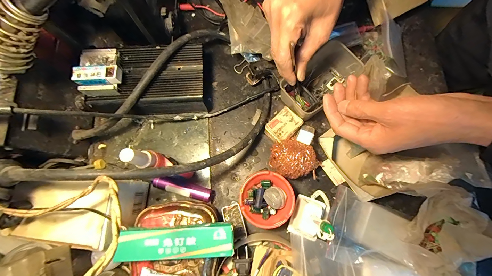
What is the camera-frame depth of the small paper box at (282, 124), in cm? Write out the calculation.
Opposite edges: (270, 138), (295, 113)
Physical size across the view ≈ 5.9 cm
Size in the image = √((295 − 270)² + (138 − 113)²) = 35 px
Focal length ≈ 220 px
Distance from the camera = focal length × physical size ÷ size in the image = 220 × 5.9 ÷ 35 = 37.1 cm
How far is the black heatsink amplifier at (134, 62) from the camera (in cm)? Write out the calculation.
Opposite edges: (84, 97), (204, 89)
Physical size across the view ≈ 19.5 cm
Size in the image = √((204 − 84)² + (97 − 89)²) = 120 px
Distance from the camera = focal length × physical size ÷ size in the image = 220 × 19.5 ÷ 120 = 35.8 cm
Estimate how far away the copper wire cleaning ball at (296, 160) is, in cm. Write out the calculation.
Opposite edges: (268, 162), (319, 162)
Physical size across the view ≈ 7.9 cm
Size in the image = 319 − 268 = 51 px
Distance from the camera = focal length × physical size ÷ size in the image = 220 × 7.9 ÷ 51 = 34.1 cm
